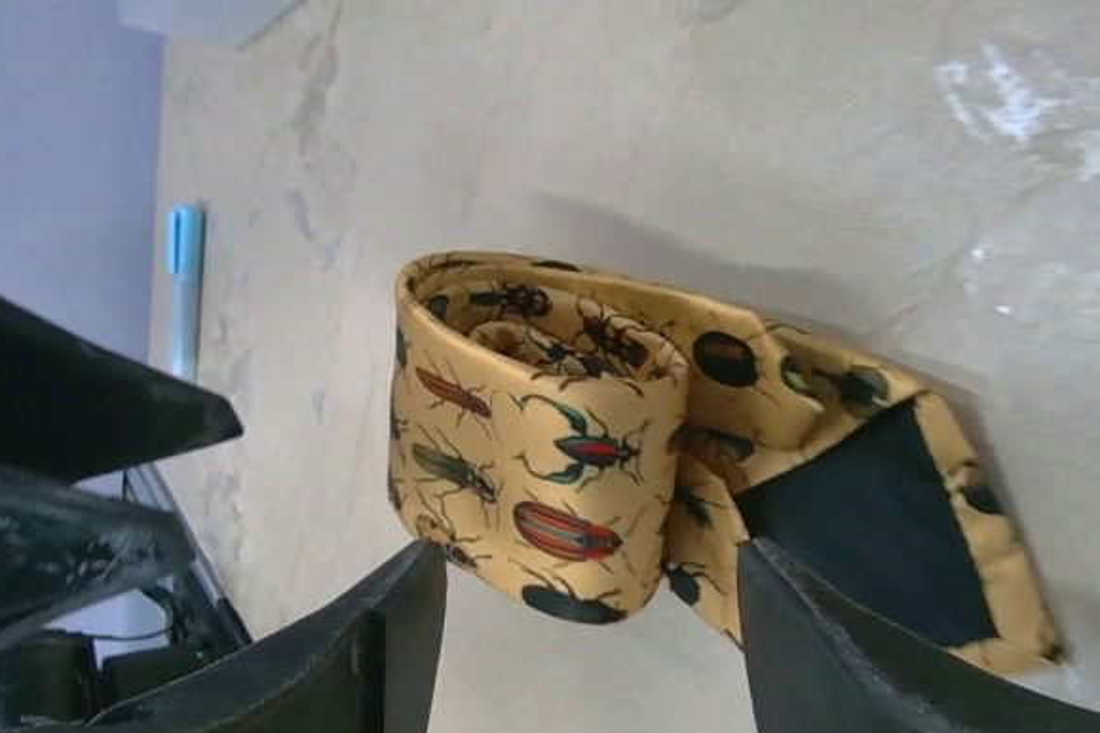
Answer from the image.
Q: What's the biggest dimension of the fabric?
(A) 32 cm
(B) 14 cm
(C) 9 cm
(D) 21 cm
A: (B)
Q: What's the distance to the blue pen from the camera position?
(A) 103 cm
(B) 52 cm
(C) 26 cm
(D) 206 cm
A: (B)
